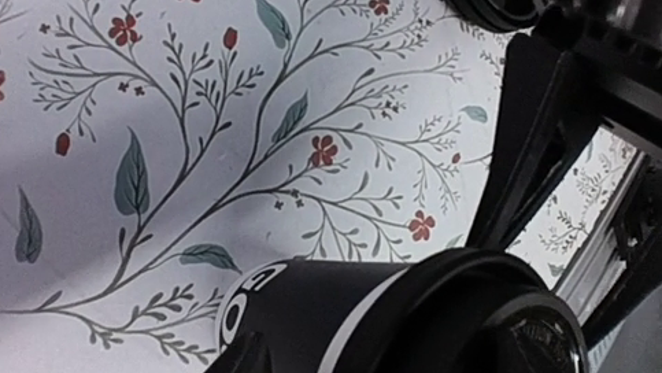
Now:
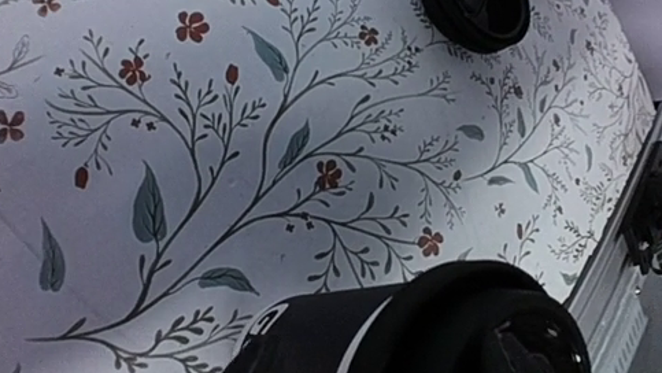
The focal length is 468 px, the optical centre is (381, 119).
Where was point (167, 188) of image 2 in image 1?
[153, 158]
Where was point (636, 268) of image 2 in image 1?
[622, 263]
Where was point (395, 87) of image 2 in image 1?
[401, 61]
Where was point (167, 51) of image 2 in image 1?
[162, 10]
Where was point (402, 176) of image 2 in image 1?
[399, 156]
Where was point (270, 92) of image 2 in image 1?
[269, 60]
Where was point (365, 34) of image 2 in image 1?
[375, 3]
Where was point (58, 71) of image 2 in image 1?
[43, 28]
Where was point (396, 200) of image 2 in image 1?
[391, 181]
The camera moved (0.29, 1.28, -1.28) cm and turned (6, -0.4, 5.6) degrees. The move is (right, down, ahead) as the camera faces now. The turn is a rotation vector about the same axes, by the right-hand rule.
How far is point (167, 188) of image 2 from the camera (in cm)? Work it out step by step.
In image 1: (153, 158)
Lens distortion: too large to triangulate
Depth ≈ 17.6 cm
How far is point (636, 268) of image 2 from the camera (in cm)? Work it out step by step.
In image 1: (622, 263)
Lens distortion: too large to triangulate
Depth ≈ 41.8 cm
